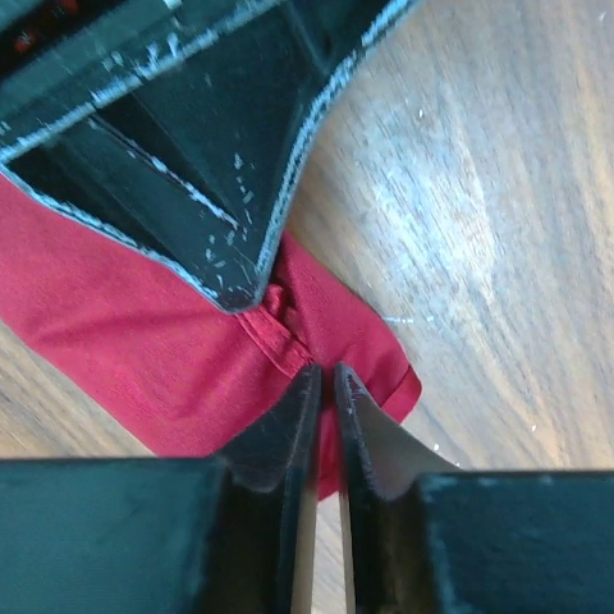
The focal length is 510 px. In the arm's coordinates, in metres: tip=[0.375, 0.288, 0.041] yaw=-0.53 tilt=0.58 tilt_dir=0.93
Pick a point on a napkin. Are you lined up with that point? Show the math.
Napkin: at (104, 321)
Where the gripper would land: (326, 375)
Error right in the image: about -0.069 m
Error up in the image: about 0.012 m
Image right, in the arm's axes = (cos(yaw), sin(yaw)) = (cos(-0.53), sin(-0.53)) = (0.863, -0.506)
Image up, in the arm's axes = (-sin(yaw), cos(yaw)) = (0.506, 0.863)
Move = error right * image right + error up * image up = -0.069 * (0.863, -0.506) + 0.012 * (0.506, 0.863) = (-0.053, 0.045) m
Goal = tip + move = (0.375, 0.288) + (-0.053, 0.045) = (0.322, 0.333) m
Distance to move = sqrt((-0.053)^2 + 0.045^2) = 0.070 m
Lined up (within 0.02 m)? 0.070 >= 0.02, so no
